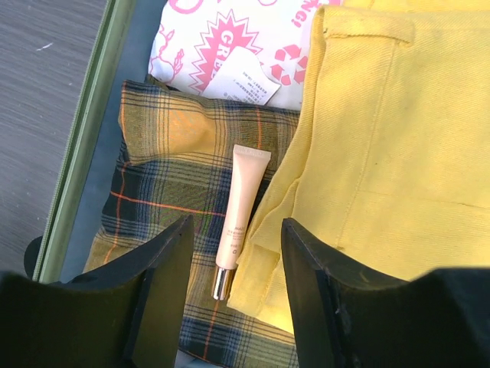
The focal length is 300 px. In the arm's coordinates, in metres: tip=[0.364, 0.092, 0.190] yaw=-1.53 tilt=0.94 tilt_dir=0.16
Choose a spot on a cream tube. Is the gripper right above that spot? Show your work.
Cream tube: at (241, 207)
Going straight down, the gripper lands at: (253, 217)
Error right in the image ≈ -0.012 m
Error up in the image ≈ 0.007 m
Image right, in the arm's axes = (cos(yaw), sin(yaw)) = (cos(-1.53), sin(-1.53)) = (0.041, -0.999)
Image up, in the arm's axes = (-sin(yaw), cos(yaw)) = (0.999, 0.041)
Move = error right × image right + error up × image up = -0.012 × (0.041, -0.999) + 0.007 × (0.999, 0.041) = (0.007, 0.012) m
Target = tip + move = (0.364, 0.092) + (0.007, 0.012) = (0.371, 0.104) m
Length of the move = √(0.007² + 0.012²) = 0.014 m
Lined up (within 0.02 m)? 0.014 < 0.02, so yes
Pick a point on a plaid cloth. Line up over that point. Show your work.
Plaid cloth: at (168, 169)
Going straight down, the gripper lands at: (253, 217)
Error right in the image ≈ -0.070 m
Error up in the image ≈ 0.038 m
Image right, in the arm's axes = (cos(yaw), sin(yaw)) = (cos(-1.53), sin(-1.53)) = (0.041, -0.999)
Image up, in the arm's axes = (-sin(yaw), cos(yaw)) = (0.999, 0.041)
Move = error right × image right + error up × image up = -0.070 × (0.041, -0.999) + 0.038 × (0.999, 0.041) = (0.035, 0.071) m
Target = tip + move = (0.364, 0.092) + (0.035, 0.071) = (0.399, 0.163) m
Length of the move = √(0.035² + 0.071²) = 0.079 m
Lined up before moving (within 0.02 m)? 0.079 ≥ 0.02, so no
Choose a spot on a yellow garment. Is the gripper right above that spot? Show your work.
Yellow garment: at (383, 153)
Going straight down, the gripper lands at: (253, 217)
Error right in the image ≈ 0.088 m
Error up in the image ≈ 0.043 m
Image right, in the arm's axes = (cos(yaw), sin(yaw)) = (cos(-1.53), sin(-1.53)) = (0.041, -0.999)
Image up, in the arm's axes = (-sin(yaw), cos(yaw)) = (0.999, 0.041)
Move = error right × image right + error up × image up = 0.088 × (0.041, -0.999) + 0.043 × (0.999, 0.041) = (0.047, -0.086) m
Target = tip + move = (0.364, 0.092) + (0.047, -0.086) = (0.411, 0.006) m
Length of the move = √(0.047² + (-0.086)²) = 0.098 m
Lined up (within 0.02 m)? 0.098 ≥ 0.02, so no
